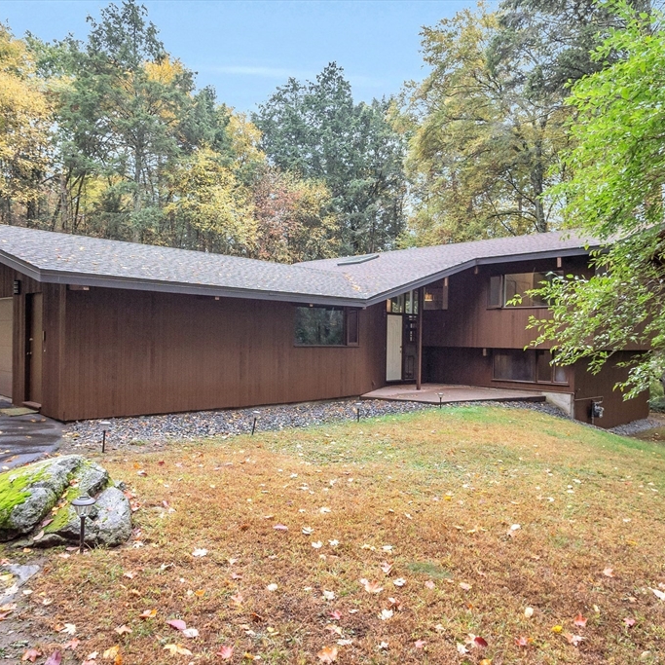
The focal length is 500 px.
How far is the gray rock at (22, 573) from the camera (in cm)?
296.3
